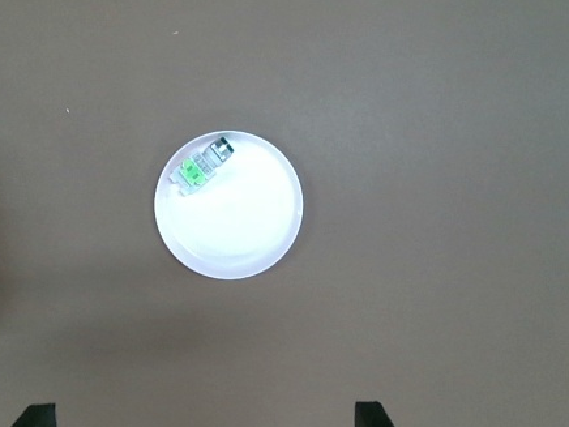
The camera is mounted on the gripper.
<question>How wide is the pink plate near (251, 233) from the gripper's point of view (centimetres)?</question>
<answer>18.7 centimetres</answer>
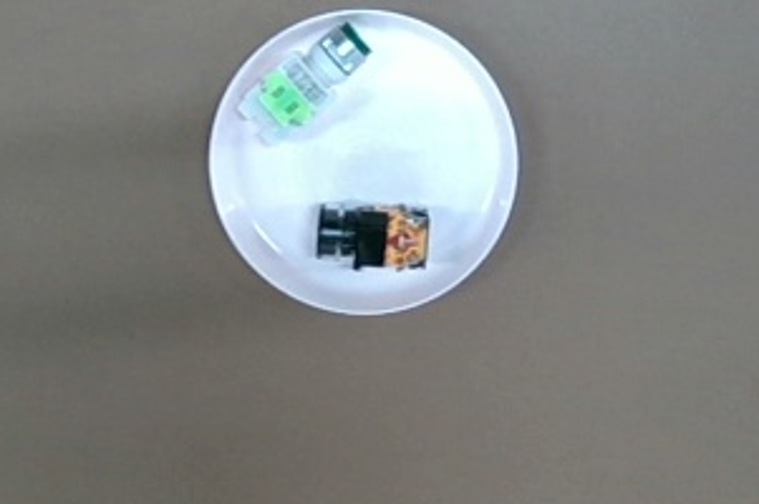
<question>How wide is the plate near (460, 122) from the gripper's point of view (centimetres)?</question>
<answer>18.9 centimetres</answer>
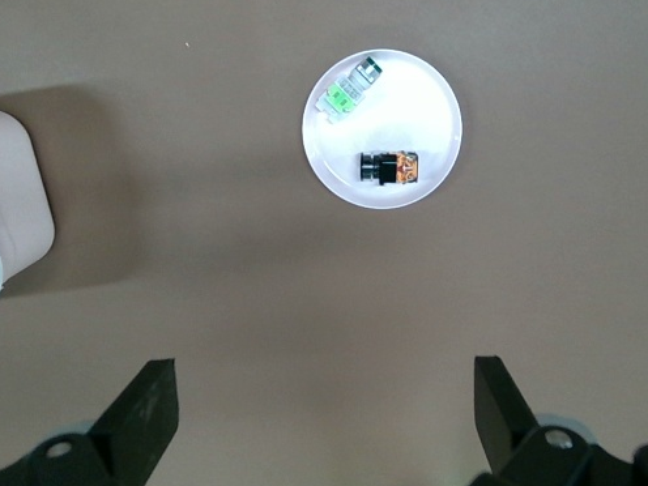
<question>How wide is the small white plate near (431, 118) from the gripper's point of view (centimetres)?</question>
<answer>18.7 centimetres</answer>
